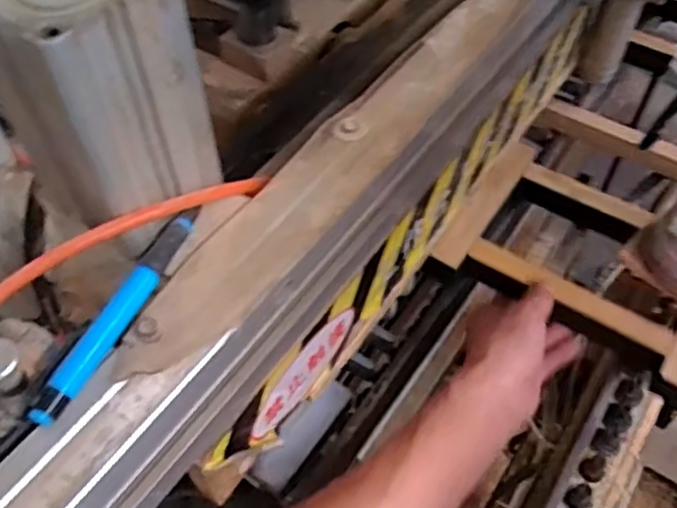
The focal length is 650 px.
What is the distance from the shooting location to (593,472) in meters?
0.631

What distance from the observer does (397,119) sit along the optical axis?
0.373m

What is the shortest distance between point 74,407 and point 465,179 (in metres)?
0.367

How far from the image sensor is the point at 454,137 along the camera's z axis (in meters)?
0.464

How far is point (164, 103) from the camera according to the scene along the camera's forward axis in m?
0.281

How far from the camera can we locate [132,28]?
24.6cm

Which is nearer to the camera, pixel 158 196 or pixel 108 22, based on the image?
pixel 108 22

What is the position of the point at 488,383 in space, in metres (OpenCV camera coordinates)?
(0.108, 0.094, 0.475)

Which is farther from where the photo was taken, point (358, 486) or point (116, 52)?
point (358, 486)

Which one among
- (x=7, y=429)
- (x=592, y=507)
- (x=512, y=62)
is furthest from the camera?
(x=592, y=507)

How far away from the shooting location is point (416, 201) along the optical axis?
458mm

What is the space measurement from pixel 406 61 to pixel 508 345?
22.3 cm

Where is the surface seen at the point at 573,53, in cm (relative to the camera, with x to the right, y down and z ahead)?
(24.0, -20.5, 67.1)

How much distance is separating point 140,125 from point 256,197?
0.077 meters

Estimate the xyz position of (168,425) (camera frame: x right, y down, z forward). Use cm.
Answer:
(-7.7, 7.8, 29.6)

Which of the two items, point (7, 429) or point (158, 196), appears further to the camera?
point (158, 196)

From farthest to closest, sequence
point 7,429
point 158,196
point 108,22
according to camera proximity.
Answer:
point 158,196 > point 7,429 > point 108,22

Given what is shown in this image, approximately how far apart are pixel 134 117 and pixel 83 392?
0.382ft

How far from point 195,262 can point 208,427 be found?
0.088 metres

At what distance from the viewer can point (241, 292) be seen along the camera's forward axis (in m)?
0.306

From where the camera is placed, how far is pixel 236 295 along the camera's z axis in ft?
0.999

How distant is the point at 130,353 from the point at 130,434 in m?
0.034

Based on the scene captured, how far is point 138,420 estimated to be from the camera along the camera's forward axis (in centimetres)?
27.8
